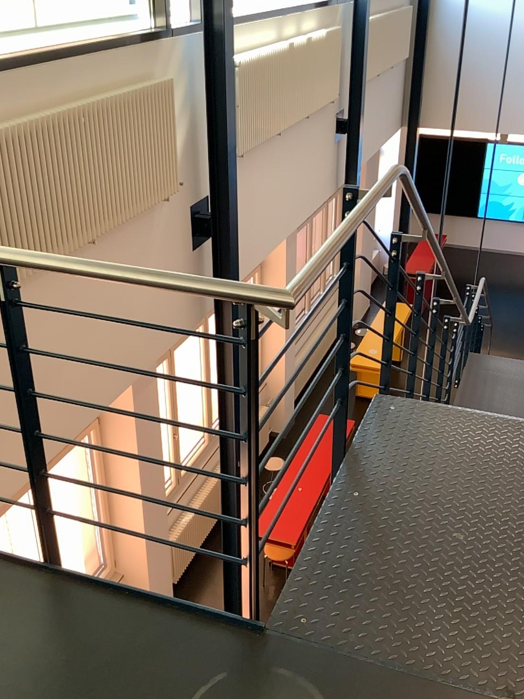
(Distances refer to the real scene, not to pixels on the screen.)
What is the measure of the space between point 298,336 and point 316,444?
47 centimetres

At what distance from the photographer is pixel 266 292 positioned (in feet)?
5.29

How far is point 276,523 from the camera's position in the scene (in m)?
2.17

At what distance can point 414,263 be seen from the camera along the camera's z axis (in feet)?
12.5

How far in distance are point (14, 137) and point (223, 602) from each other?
2462 mm

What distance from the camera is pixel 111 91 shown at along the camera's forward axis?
14.4 ft

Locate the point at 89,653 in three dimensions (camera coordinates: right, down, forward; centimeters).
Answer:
(-44, 77, 198)

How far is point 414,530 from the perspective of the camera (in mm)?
2382

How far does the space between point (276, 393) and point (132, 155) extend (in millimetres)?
3211

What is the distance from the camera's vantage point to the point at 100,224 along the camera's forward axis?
14.6 feet

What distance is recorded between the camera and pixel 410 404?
2984 mm

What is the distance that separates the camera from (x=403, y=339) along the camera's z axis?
14.9 ft

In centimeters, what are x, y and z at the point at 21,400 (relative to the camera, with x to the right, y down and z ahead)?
(-67, 14, 216)

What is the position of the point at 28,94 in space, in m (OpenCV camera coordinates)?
(-1.14, -1.25, 3.78)

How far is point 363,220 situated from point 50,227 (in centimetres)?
199

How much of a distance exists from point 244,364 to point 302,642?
0.77 m

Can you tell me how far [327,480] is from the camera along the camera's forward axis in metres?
2.58

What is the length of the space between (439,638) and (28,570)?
1170 millimetres
